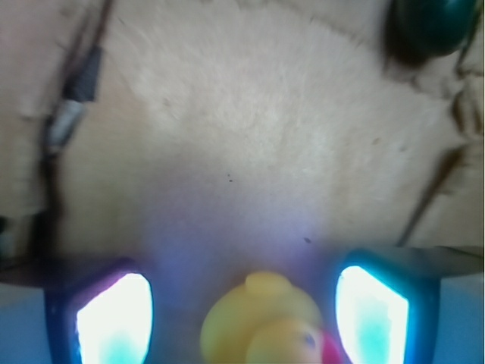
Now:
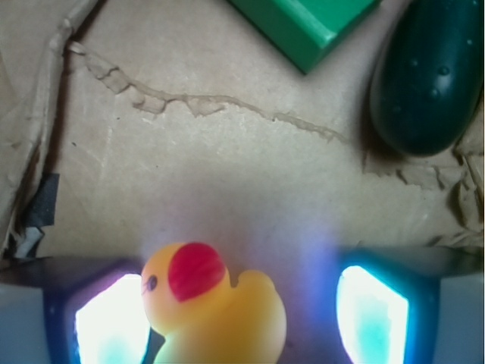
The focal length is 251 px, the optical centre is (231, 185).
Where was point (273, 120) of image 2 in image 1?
[311, 19]
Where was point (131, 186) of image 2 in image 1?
[177, 66]
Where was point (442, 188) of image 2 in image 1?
[446, 98]
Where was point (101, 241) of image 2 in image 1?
[144, 117]
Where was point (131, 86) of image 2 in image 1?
out of view
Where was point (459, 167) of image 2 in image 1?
[461, 82]
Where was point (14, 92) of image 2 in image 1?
out of view
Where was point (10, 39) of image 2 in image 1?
out of view
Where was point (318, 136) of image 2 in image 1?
[349, 39]
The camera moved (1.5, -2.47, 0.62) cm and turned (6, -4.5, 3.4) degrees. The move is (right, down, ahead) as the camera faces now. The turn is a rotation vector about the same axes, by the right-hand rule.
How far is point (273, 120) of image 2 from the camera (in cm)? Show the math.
Same point in image 1: (311, 19)
Lens distortion: too large to triangulate
Depth by eye ≈ 6.5 cm
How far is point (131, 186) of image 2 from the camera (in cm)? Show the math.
Same point in image 1: (177, 66)
Lens distortion: small
With the camera's turn undone = (177, 66) rotated by (-6, 4.5, -3.4) degrees = (193, 101)
Parallax in y = 101 - 186 = -85 px
Pixels from centre = 101 - 185 = -84 px
Depth = (focal length × move down - pixels from centre × move ahead) / parallax = (251 × (-2.47) - (-84) × 0.62) / (-85) = (-619.97 - (-52.08)) / (-85) = -567.89 / (-85) = 6.7 cm
